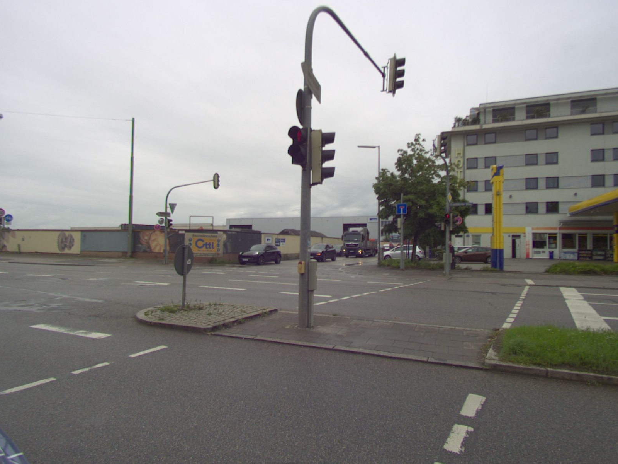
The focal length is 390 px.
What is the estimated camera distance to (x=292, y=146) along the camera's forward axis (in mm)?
6114

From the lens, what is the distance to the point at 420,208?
2348 cm

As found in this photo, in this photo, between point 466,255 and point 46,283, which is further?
point 466,255

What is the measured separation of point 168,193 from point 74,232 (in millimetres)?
13197

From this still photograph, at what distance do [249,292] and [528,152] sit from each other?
44499 mm

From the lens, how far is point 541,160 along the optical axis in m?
44.7

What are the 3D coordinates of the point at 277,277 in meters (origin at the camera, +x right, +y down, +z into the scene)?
(-1.55, 2.14, 18.69)

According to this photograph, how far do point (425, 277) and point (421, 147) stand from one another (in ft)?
31.8

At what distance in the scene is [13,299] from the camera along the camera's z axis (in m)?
8.78

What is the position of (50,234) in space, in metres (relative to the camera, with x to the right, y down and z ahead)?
(-24.24, 0.22, 34.90)

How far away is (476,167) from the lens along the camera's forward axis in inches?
1871

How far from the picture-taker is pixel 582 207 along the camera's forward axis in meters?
37.1

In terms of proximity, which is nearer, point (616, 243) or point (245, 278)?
point (245, 278)

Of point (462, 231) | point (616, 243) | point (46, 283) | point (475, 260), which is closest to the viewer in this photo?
point (46, 283)

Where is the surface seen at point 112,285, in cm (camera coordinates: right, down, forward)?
(-654, 172, 1251)

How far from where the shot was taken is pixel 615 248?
42.3 m

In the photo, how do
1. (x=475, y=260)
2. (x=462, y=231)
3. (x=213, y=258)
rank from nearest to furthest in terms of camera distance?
(x=462, y=231) → (x=213, y=258) → (x=475, y=260)

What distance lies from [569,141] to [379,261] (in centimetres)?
3007

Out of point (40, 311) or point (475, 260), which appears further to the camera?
point (475, 260)

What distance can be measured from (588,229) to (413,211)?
30.6 metres

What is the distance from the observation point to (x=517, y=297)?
11910 millimetres

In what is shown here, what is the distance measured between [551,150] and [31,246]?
55363 mm

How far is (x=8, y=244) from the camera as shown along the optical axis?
37224 millimetres
